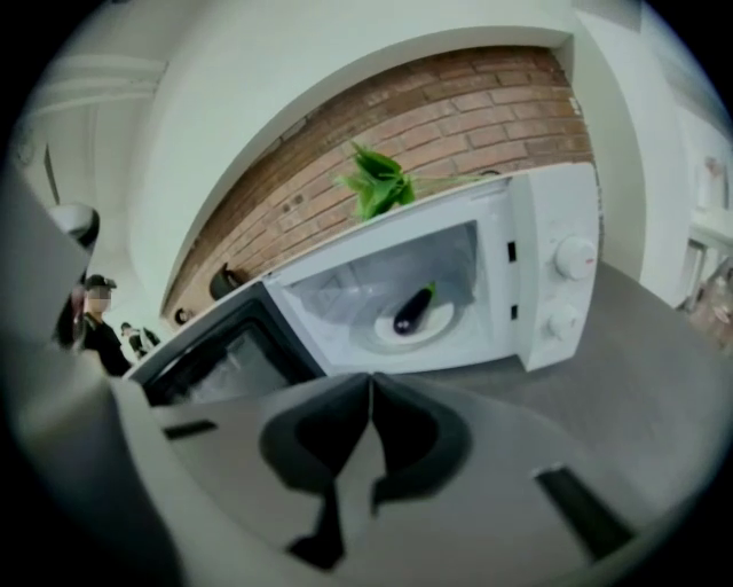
What is the distance between the green plant at [377, 185] and the white turntable plate at [441, 326], measured point to point in cm?
around 23.7 centimeters
What's the depth of the green plant at [377, 185] in this frame in cm?
around 20.1 centimeters
How far off is the white turntable plate at [441, 326] from whoever took this picture in cm?
around 27.6 centimeters
closer one? the dark purple eggplant at [411, 308] / pixel [335, 334]
the dark purple eggplant at [411, 308]
Which object lies further away from the lens, the microwave door at [218, 355] or pixel [305, 333]?
pixel [305, 333]
How far is pixel [285, 205] from me, looking through this camera in cm?
around 58.4 centimeters
Compare the depth of pixel [362, 330] and pixel [392, 358]. Which is farther?
pixel [362, 330]
Along the optical axis, what's the offset from pixel [504, 381] to pixel [353, 264] in cm?
around 29.4 centimeters
